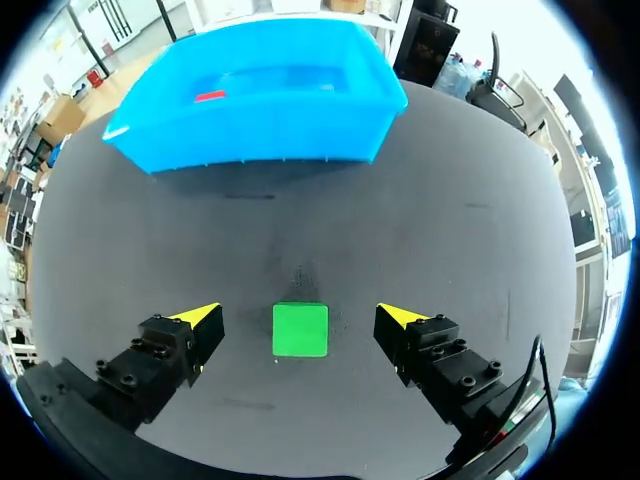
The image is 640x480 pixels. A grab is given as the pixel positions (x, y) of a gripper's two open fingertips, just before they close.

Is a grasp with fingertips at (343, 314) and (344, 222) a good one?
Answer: No

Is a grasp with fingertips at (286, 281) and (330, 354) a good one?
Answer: Yes

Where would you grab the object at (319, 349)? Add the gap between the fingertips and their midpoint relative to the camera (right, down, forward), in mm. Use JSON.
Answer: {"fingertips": [[260, 323], [340, 325]], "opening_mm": 50, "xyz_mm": [-5, 57, 122]}

